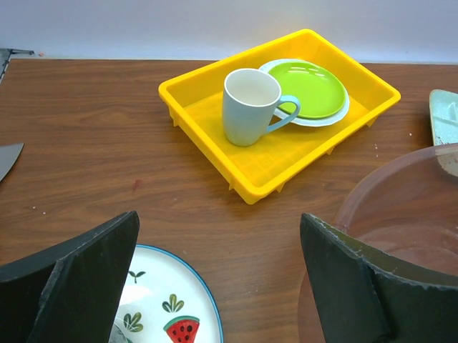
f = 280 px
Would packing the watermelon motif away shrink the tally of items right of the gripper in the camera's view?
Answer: no
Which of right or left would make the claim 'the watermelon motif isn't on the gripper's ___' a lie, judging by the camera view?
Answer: left
